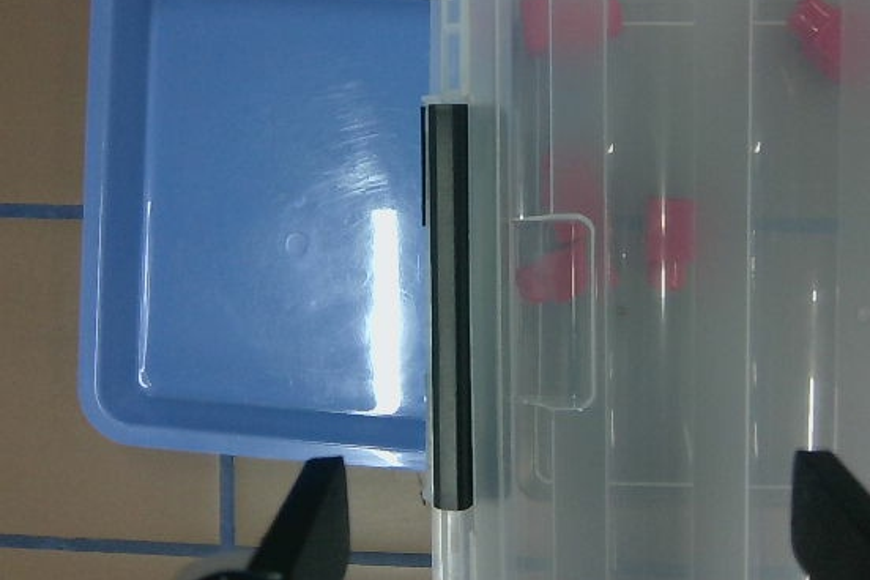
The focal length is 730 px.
To reach the tray at pixel (268, 188), the hand has to go left.
From the viewpoint of this photo, the tray at pixel (268, 188) is 0.490 m away.
